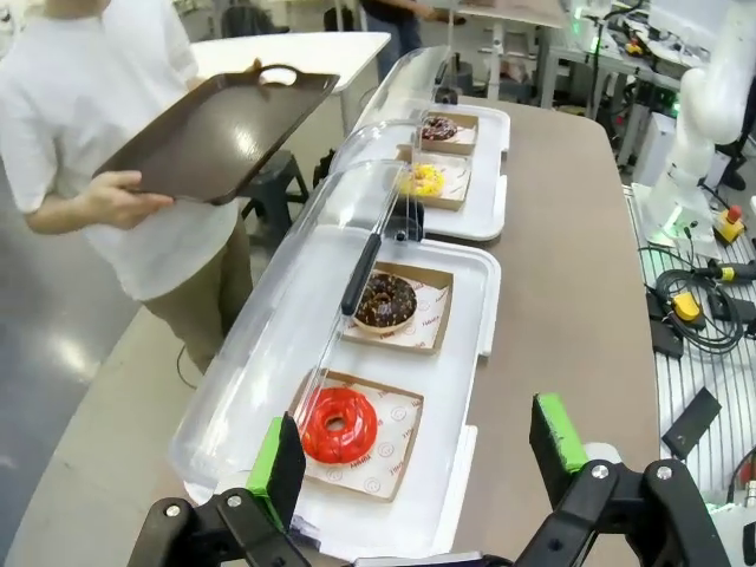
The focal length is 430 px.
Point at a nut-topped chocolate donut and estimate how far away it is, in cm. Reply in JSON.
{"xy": [386, 307], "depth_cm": 56.9}
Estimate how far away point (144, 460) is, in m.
1.344
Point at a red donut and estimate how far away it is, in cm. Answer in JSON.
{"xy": [332, 445], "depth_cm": 44.2}
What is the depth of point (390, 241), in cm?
65.5
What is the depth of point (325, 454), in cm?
43.9
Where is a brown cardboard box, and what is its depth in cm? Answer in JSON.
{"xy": [434, 278], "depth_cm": 61.7}
